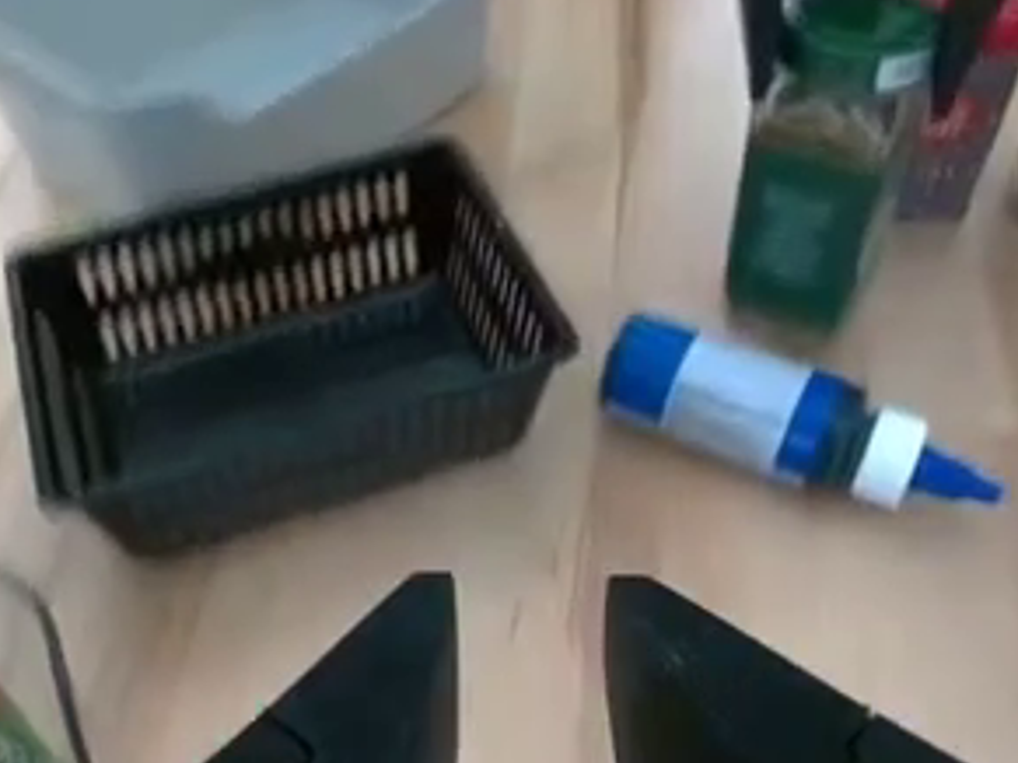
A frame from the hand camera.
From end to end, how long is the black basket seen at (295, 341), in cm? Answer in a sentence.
A ruler laid along the black basket seen at (295, 341) would read about 15.6 cm.
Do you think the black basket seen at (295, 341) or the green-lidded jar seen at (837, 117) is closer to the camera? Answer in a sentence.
In the comparison between the black basket seen at (295, 341) and the green-lidded jar seen at (837, 117), the closer to the camera is the green-lidded jar.
